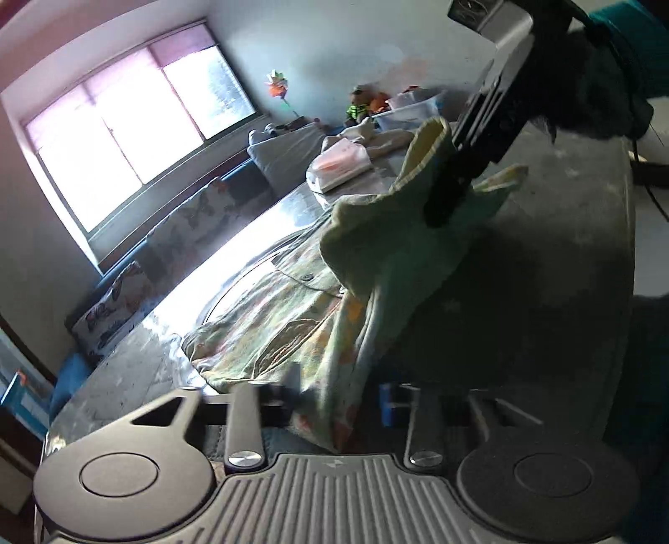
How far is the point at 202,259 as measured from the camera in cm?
176.5

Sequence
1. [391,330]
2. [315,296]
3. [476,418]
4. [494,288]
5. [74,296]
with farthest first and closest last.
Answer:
[74,296], [315,296], [494,288], [391,330], [476,418]

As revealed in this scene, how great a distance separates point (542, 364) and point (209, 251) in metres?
1.89

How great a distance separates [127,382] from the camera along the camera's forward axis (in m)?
0.40

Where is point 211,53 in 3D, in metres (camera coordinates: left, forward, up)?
(1.303, 2.305, 2.487)

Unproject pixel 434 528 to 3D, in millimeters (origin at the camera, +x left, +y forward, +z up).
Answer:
(-16, 39, -39)

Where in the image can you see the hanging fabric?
[347, 335]

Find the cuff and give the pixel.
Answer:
(422,168)

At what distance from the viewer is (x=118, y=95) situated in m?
1.86

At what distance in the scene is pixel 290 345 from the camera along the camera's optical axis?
0.927 ft

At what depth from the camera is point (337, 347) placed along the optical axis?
0.17 meters

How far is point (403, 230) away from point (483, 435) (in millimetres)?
162

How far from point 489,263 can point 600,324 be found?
115 millimetres

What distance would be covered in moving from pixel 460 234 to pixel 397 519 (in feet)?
0.74

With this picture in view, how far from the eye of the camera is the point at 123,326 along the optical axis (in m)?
1.48

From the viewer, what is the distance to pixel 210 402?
0.288ft

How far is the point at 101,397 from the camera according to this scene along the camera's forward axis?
40.6cm

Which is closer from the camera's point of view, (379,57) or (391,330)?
(391,330)

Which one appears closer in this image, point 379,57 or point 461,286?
point 461,286
